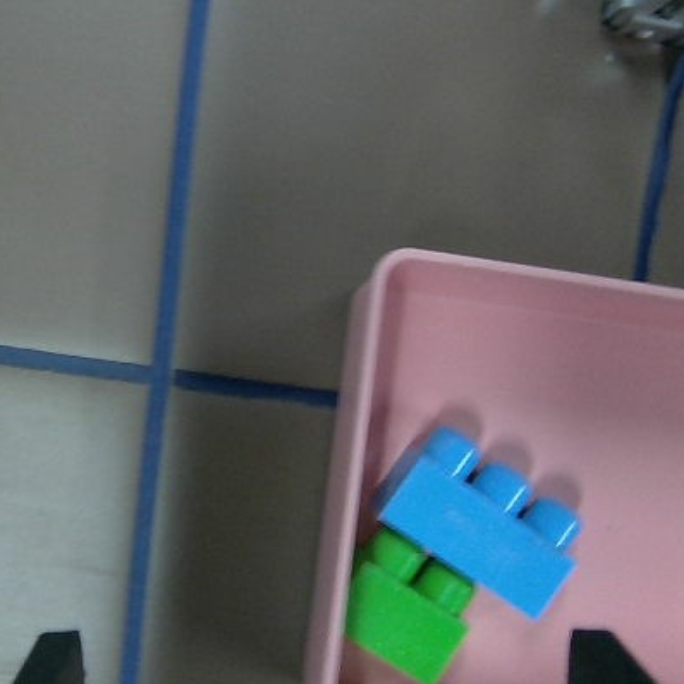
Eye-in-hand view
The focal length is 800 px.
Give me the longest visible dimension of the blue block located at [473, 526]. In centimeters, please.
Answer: Along its longest axis, the blue block located at [473, 526] measures 9.6 cm.
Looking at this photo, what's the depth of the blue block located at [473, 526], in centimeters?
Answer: Relative to the camera, the blue block located at [473, 526] sits at a depth of 38.9 cm.
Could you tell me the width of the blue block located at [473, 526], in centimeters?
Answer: The width across the blue block located at [473, 526] works out to 5.6 cm.
